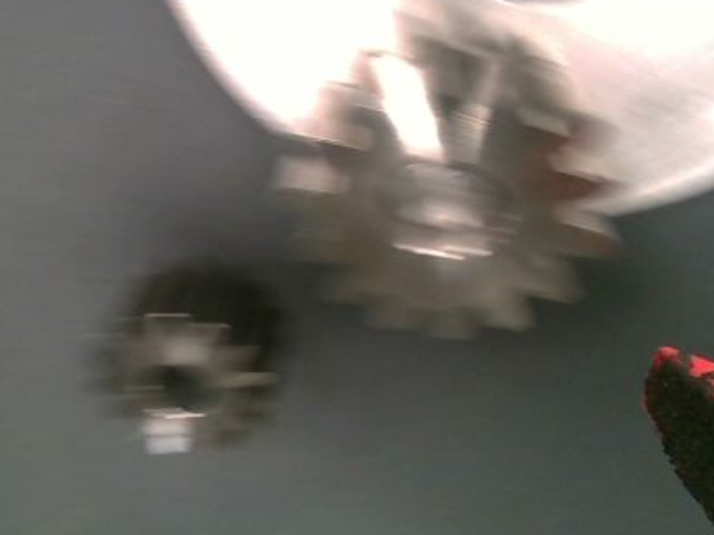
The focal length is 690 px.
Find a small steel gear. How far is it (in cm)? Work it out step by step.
Location: (197, 348)
Endpoints: (113, 359), (276, 359)
Size in the image = 276 − 113 = 163 px
Actual size ≈ 4.1 cm
Distance from the camera = focal length × actual size / size in the image = 690 × 4.1 / 163 = 17.4 cm
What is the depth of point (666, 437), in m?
0.094
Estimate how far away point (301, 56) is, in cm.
12.6
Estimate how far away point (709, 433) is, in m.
0.084
